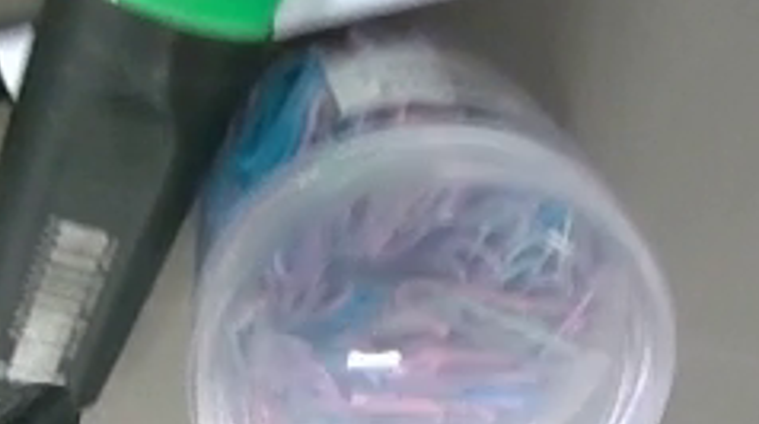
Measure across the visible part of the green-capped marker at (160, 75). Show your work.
Real size ≈ 2.6 cm
Opposite edges: (35, 28), (237, 105)
Size in pixels = √((237 - 35)² + (105 - 28)²) = 216 px
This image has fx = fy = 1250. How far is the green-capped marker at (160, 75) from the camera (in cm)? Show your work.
Depth = focal length · real size / size in pixels = 1250 · 2.6 / 216 = 15.0 cm
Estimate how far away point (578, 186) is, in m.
0.149
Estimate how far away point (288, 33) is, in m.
0.174
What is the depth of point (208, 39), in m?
0.152
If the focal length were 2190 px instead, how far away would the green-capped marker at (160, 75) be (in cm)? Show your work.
Depth = focal length · real size / size in pixels = 2190 · 2.6 / 216 = 26.4 cm
